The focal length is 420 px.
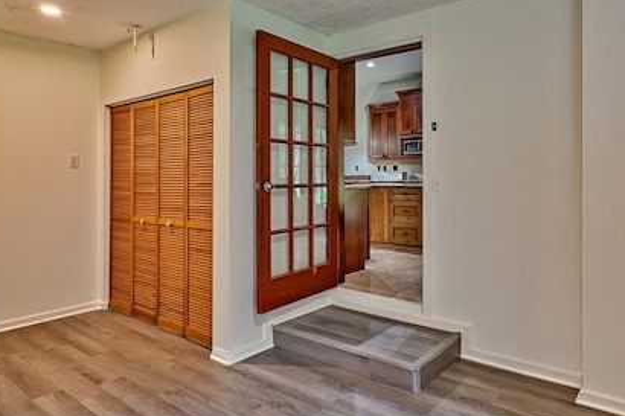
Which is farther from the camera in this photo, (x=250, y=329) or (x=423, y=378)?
(x=250, y=329)

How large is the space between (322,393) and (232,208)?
1226 millimetres

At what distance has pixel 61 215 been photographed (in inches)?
155

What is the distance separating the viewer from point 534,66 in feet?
7.32

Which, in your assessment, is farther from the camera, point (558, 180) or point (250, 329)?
point (250, 329)

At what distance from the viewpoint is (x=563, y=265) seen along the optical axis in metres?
2.21

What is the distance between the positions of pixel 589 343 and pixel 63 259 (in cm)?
400

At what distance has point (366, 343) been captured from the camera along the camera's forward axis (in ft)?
8.68

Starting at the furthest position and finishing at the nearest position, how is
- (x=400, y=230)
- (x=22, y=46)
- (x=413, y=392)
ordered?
1. (x=400, y=230)
2. (x=22, y=46)
3. (x=413, y=392)

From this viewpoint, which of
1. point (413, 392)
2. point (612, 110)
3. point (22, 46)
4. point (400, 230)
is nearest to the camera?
point (612, 110)

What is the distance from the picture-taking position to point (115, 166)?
404 centimetres

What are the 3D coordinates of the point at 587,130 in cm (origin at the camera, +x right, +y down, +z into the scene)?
(142, -40, 195)

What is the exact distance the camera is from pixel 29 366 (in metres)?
2.95

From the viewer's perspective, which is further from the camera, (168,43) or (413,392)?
(168,43)

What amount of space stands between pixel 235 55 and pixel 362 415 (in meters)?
2.22

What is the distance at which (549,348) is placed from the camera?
230 centimetres

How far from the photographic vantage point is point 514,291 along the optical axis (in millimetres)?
2418

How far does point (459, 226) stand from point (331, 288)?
1.22 meters

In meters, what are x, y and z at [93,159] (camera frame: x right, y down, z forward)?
(-1.93, -0.46, 4.07)

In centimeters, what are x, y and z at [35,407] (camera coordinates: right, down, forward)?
(-137, 100, 244)

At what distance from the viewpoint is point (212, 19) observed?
2.80 meters

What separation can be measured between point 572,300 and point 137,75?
11.5ft

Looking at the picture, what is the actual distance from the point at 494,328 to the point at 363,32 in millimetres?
2301
